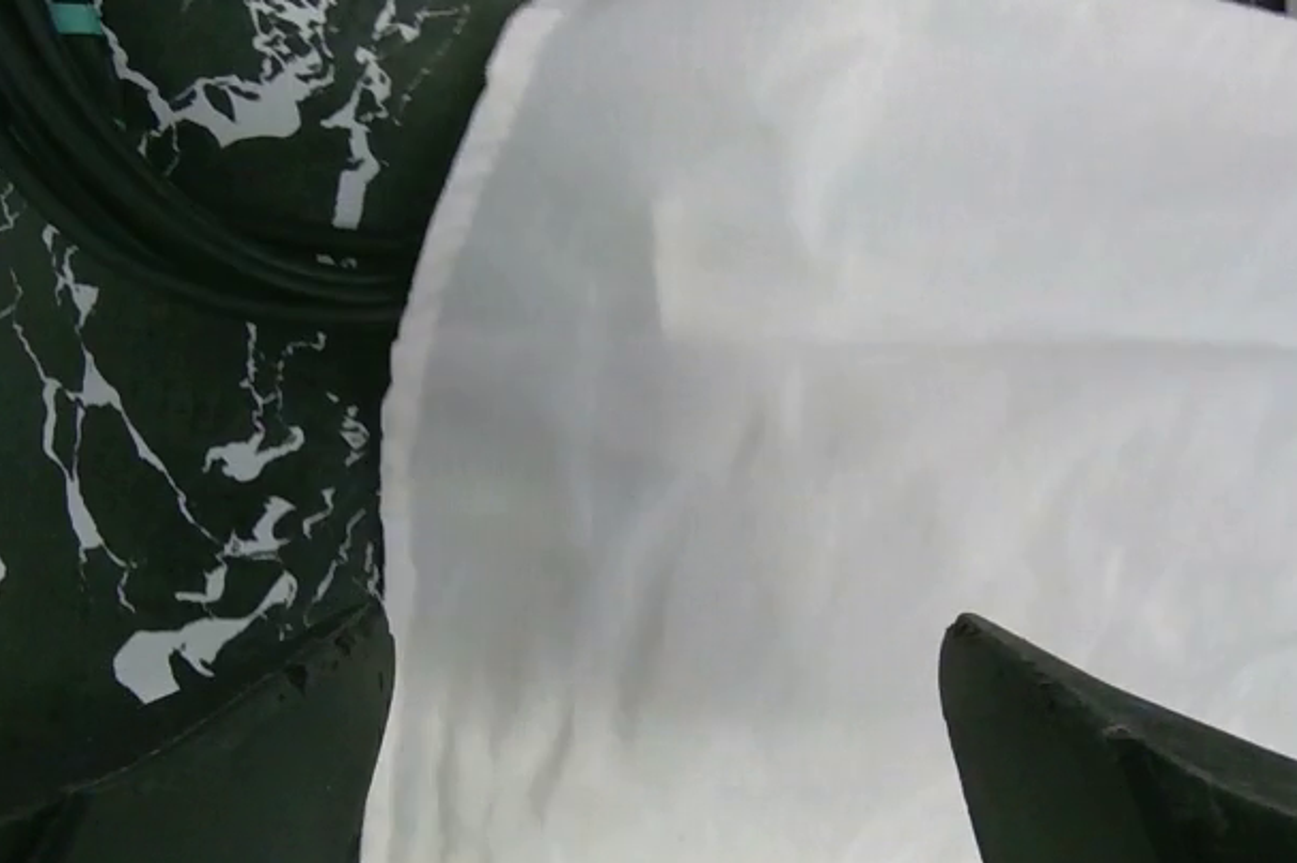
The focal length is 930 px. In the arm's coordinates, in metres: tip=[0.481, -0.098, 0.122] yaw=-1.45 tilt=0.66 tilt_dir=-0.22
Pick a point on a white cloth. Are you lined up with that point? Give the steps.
White cloth: at (1043, 315)
Going straight down, the gripper lands at: (583, 509)
Offset right in the picture ≈ 0.120 m
Offset up in the picture ≈ 0.046 m
Picture right, in the arm's axes = (cos(yaw), sin(yaw)) = (cos(-1.45), sin(-1.45)) = (0.121, -0.993)
Picture up, in the arm's axes = (-sin(yaw), cos(yaw)) = (0.993, 0.121)
Move = offset right × picture right + offset up × picture up = 0.120 × (0.121, -0.993) + 0.046 × (0.993, 0.121) = (0.060, -0.114) m
Goal = tip + move = (0.481, -0.098) + (0.060, -0.114) = (0.541, -0.212) m
Length of the move = √(0.060² + (-0.114)²) = 0.129 m
Lined up (within 0.02 m)? 0.129 ≥ 0.02, so no
